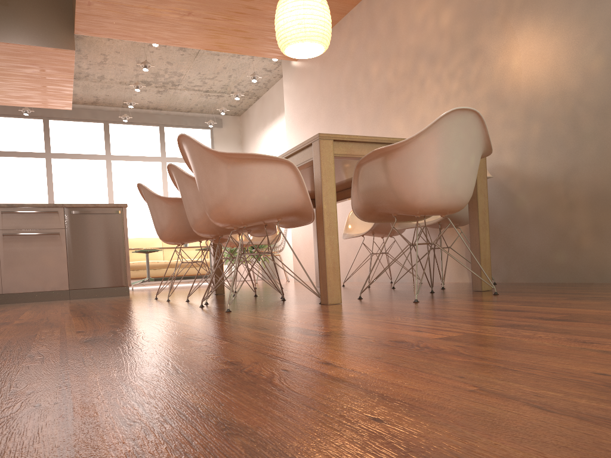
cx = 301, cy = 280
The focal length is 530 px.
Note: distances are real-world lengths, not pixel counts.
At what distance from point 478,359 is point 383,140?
73.7 inches

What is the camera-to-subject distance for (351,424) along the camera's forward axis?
0.61 m

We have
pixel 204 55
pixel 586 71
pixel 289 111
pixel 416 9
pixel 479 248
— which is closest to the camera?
pixel 479 248

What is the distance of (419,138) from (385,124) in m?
2.74

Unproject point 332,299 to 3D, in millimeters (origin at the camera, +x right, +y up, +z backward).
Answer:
(147, -93, -2502)

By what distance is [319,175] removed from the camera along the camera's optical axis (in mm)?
2493

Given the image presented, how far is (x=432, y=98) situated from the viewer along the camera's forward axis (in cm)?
434

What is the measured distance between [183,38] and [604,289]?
510 centimetres

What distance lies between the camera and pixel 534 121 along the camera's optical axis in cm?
343

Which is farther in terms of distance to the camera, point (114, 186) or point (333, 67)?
point (114, 186)

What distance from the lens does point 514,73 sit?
11.7 feet

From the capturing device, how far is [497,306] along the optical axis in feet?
6.39

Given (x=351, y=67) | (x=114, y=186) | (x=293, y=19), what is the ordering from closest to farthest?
1. (x=293, y=19)
2. (x=351, y=67)
3. (x=114, y=186)

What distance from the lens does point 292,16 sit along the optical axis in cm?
364

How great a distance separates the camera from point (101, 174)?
983cm

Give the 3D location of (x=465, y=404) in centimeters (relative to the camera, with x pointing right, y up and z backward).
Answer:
(21, -16, -67)

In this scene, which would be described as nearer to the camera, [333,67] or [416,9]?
[416,9]

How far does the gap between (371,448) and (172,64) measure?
8.56 meters

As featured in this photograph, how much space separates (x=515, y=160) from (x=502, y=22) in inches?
37.7

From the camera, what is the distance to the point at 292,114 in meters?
6.86

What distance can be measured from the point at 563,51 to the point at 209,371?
3.25 m

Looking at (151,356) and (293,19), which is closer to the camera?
(151,356)

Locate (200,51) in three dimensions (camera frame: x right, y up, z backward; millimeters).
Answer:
(-1463, 3322, -7651)
